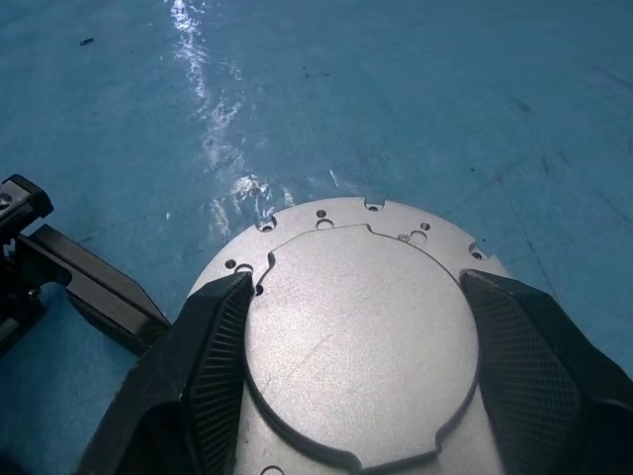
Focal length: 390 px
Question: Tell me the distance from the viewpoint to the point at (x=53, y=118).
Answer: around 0.209 m

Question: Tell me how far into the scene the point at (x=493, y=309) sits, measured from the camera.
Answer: around 0.088 m

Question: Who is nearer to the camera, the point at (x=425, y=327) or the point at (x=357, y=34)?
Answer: the point at (x=425, y=327)

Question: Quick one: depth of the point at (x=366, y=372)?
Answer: around 0.087 m

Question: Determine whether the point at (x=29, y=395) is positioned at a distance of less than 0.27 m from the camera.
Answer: yes

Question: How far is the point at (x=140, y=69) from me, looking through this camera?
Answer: around 0.230 m

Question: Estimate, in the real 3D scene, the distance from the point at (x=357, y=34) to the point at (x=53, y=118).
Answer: around 0.181 m

